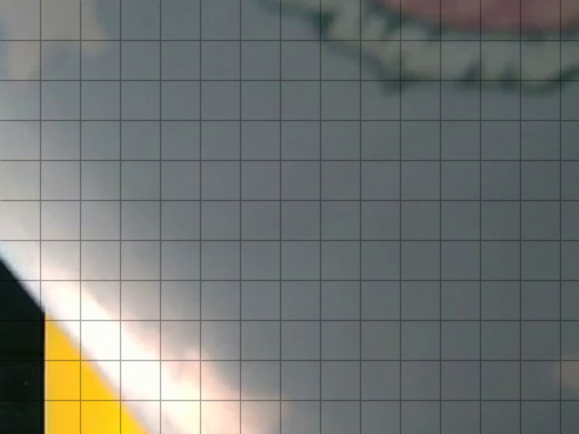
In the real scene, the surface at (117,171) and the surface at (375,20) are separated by 2 cm, point to point.
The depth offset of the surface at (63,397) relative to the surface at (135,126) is 8 cm.
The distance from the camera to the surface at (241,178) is 4 cm.
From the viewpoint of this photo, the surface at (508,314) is 4 cm away.
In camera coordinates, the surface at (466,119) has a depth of 4 cm.
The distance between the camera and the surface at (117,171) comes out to 5 cm.
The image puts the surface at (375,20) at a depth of 4 cm.
